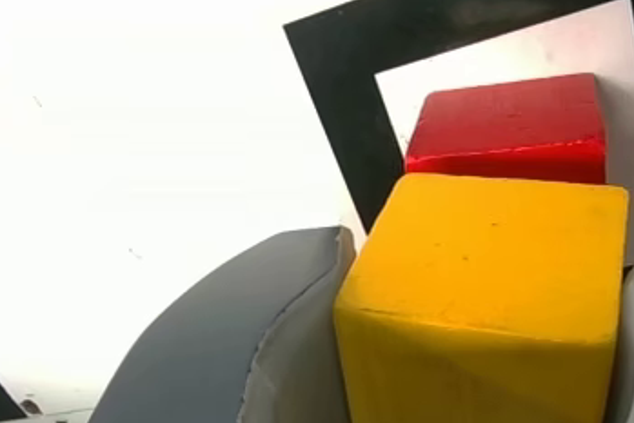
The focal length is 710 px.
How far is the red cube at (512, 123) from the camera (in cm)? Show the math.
True span ≈ 4.3 cm
Endpoints: (418, 117), (606, 129)
Apparent span = sqrt((606 - 418)^2 + (129 - 117)^2) = 188 px
Depth = focal length * true span / apparent span = 710 * 4.3 / 188 = 16.2 cm
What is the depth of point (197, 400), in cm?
8.3
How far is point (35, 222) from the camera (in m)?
0.229
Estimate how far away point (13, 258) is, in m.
0.241
